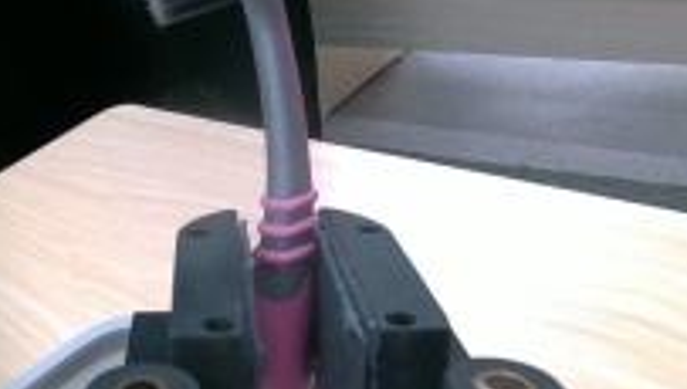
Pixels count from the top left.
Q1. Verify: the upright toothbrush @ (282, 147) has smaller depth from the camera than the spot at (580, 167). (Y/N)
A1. Y

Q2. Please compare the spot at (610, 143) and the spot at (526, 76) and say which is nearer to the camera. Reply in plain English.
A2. That's the spot at (610, 143).

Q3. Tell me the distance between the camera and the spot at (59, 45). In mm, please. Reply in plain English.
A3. It's 1131 mm away.

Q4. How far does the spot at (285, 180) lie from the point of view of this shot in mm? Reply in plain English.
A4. Looks like 92 mm.

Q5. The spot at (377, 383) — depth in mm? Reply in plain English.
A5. Roughly 77 mm from the viewpoint.

